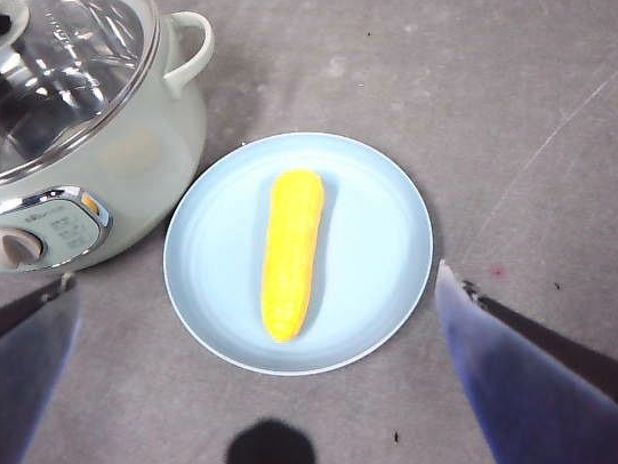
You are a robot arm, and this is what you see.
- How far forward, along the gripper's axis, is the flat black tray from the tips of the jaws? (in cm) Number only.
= flat black tray not found
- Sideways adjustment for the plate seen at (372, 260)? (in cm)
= 8.4 right
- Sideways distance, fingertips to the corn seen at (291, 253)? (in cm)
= 2.1 right
